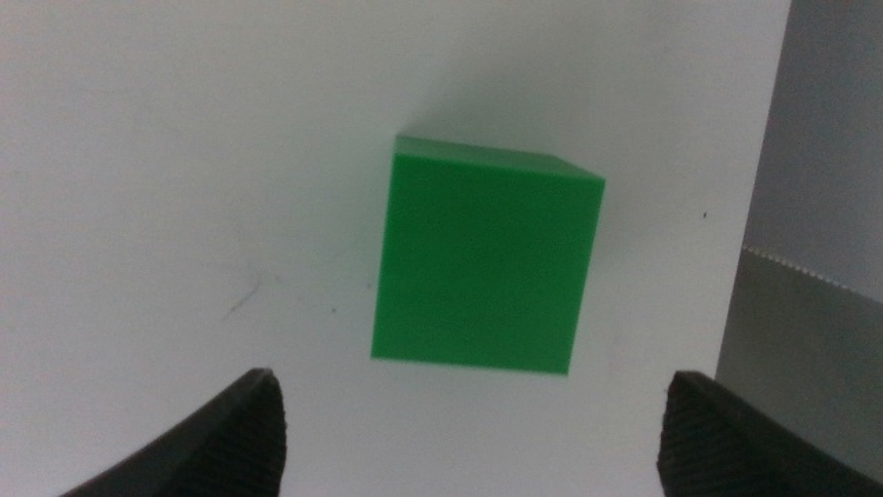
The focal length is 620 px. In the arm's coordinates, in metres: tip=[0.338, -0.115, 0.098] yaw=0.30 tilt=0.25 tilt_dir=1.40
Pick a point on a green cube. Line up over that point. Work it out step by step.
Green cube: at (491, 209)
Where the gripper would land: (450, 368)
Offset right in the image ≈ 0.009 m
Offset up in the image ≈ 0.039 m
Image right, in the arm's axes = (cos(yaw), sin(yaw)) = (cos(0.30), sin(0.30)) = (0.955, 0.296)
Image up, in the arm's axes = (-sin(yaw), cos(yaw)) = (-0.296, 0.955)
Move = offset right × image right + offset up × image up = 0.009 × (0.955, 0.296) + 0.039 × (-0.296, 0.955) = (-0.003, 0.040) m
Target = tip + move = (0.338, -0.115) + (-0.003, 0.040) = (0.335, -0.075) m
Distance to move = √((-0.003)² + 0.040²) = 0.040 m
Lined up before the move (within 0.02 m)? 0.040 ≥ 0.02, so no
